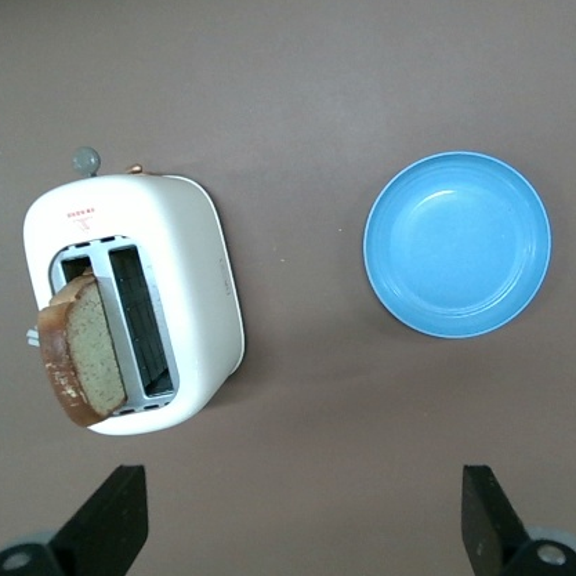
Question: If objects were handed over in order from the top of the image to the bottom, which of the bread slice at (79,357) or the toaster at (144,229) would be handed over last?
Answer: the bread slice

Question: If rows were numbered upward starting from the bottom edge, which of the bread slice at (79,357) or the toaster at (144,229) would be in a lower-numbered row?
Answer: the bread slice

Question: If the photo were mistakenly rotated 180 degrees and then flipped top-to-bottom, which side of centre would the toaster at (144,229) be on, right or left?
Answer: right

Question: In the unaltered camera image, is the toaster at (144,229) to the right or left of the gripper?
Answer: left

